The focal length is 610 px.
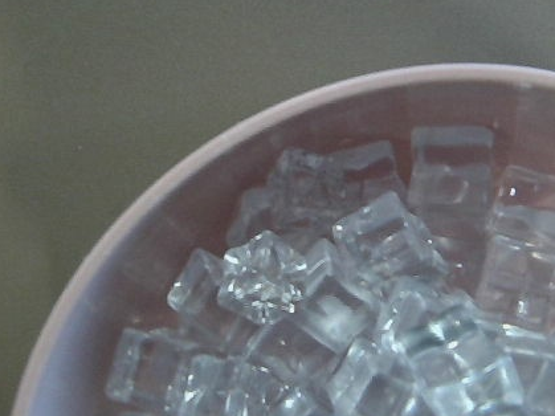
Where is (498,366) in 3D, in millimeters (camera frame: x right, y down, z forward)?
(52, 37, 146)

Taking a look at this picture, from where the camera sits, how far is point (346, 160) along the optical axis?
17.9cm

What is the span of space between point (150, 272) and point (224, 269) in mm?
21

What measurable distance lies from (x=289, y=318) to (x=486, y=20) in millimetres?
131

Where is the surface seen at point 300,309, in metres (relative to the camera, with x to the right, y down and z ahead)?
(0.007, 0.029, 0.178)

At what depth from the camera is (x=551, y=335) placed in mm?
185

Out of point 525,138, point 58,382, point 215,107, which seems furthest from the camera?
point 215,107

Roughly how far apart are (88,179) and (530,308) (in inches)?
6.13

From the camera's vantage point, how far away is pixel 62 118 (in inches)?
8.72

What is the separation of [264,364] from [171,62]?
111 millimetres

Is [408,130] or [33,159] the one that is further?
[33,159]

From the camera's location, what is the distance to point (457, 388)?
0.145 m

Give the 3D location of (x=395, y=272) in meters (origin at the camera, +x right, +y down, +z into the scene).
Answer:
(0.034, 0.018, 0.176)

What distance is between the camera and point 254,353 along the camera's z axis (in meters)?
0.182

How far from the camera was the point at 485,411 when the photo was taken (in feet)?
0.479

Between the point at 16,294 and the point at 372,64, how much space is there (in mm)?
157

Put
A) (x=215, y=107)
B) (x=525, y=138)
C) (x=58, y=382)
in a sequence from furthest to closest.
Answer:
(x=215, y=107), (x=525, y=138), (x=58, y=382)

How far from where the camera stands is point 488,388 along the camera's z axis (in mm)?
145

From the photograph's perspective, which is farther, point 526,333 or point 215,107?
point 215,107

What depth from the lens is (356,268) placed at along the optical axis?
177 millimetres

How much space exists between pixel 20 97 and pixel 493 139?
0.162m

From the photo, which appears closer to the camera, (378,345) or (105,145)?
(378,345)

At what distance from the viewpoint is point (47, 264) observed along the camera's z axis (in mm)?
230
